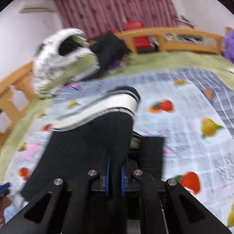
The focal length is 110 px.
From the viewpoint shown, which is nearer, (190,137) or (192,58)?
(190,137)

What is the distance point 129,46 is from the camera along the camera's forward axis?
2.734 ft

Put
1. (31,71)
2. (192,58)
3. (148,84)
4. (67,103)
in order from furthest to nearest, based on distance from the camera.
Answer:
(31,71), (192,58), (67,103), (148,84)

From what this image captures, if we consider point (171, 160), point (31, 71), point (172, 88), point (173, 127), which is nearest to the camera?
point (171, 160)

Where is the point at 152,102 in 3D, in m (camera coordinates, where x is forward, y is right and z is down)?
(0.358, 0.119, -0.049)

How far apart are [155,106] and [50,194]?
0.35 meters

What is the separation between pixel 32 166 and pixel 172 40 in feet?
6.21

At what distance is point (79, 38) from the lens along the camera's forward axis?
59.5 cm

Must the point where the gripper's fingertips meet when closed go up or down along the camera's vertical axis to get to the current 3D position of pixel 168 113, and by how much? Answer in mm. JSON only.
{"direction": "up", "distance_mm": 56}

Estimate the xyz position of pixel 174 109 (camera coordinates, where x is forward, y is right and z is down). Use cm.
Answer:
(30.9, 17.7, -2.6)

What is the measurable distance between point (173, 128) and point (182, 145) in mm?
55

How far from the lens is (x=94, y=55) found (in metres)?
0.64

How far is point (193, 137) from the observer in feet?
0.72

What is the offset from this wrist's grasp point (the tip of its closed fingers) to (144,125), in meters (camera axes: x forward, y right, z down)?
(0.173, 0.077, -0.020)

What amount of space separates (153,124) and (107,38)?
735mm

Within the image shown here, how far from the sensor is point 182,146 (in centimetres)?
21.7

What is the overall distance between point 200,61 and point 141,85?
61.3cm

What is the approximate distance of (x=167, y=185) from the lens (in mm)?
59

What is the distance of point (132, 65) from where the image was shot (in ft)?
2.40

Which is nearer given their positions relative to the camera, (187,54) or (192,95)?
(192,95)

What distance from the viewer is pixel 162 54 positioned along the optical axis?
762 millimetres

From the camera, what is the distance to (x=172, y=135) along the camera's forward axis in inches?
9.71

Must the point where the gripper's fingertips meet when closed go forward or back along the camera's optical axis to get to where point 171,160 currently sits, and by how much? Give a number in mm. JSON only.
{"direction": "forward", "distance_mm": 74}

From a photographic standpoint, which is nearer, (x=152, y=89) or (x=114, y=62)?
(x=152, y=89)

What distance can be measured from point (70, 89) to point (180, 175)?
69.5 cm

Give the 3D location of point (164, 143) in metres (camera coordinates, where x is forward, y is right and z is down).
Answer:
(0.237, 0.112, 0.062)

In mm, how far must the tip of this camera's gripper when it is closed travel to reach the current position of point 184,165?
160
